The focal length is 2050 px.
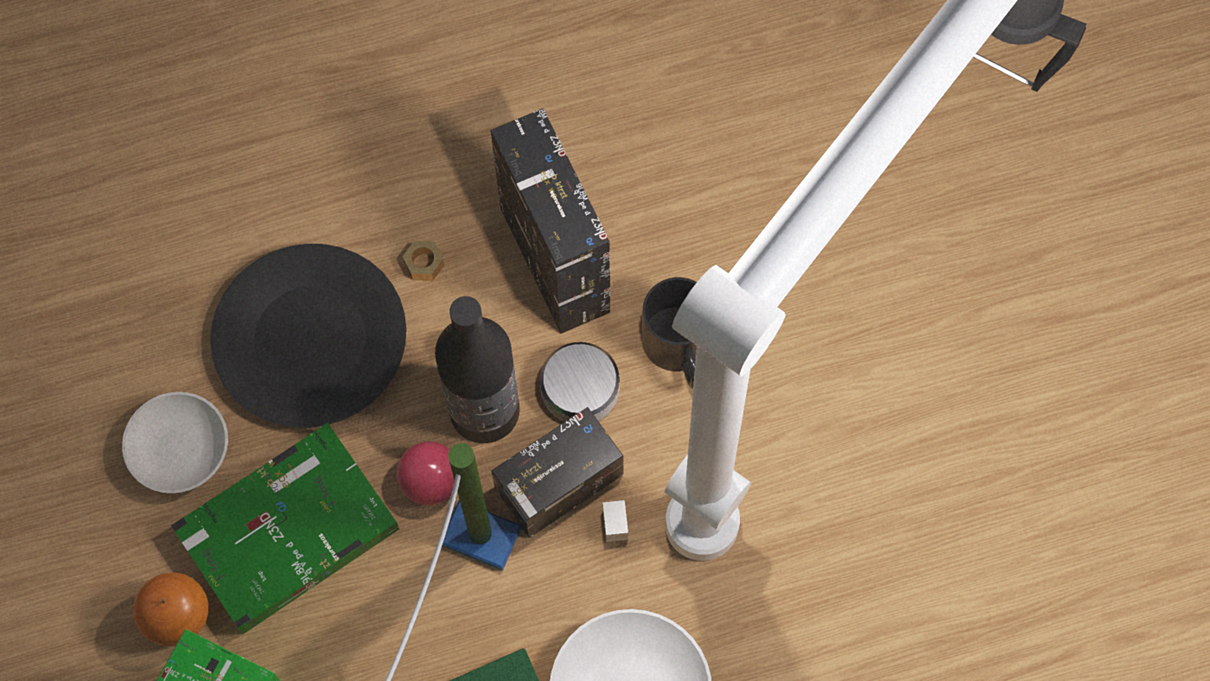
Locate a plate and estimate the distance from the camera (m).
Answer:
[308,335], 2.227 m

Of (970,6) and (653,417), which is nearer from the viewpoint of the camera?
(970,6)

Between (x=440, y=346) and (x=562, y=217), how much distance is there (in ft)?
0.594

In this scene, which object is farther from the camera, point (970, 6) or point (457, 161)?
point (457, 161)

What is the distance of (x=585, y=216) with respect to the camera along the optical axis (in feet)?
6.745

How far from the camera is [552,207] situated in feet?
6.756

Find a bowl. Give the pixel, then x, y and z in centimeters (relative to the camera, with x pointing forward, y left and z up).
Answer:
(175, 442), at (218.7, 45.8, -10.9)

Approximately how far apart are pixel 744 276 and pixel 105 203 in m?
1.000

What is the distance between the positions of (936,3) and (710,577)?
0.728 m

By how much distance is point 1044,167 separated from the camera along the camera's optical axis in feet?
7.532

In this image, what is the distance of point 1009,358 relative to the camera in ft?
7.281

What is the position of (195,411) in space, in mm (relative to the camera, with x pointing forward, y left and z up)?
(2191, 437, -76)

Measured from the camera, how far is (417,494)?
2.120 metres

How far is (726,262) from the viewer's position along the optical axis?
88.92 inches

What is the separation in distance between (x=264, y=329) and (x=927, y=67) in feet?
2.939

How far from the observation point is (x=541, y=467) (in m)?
2.105

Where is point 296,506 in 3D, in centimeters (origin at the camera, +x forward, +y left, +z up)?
(213.5, 32.2, -17.3)

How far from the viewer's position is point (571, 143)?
2308mm
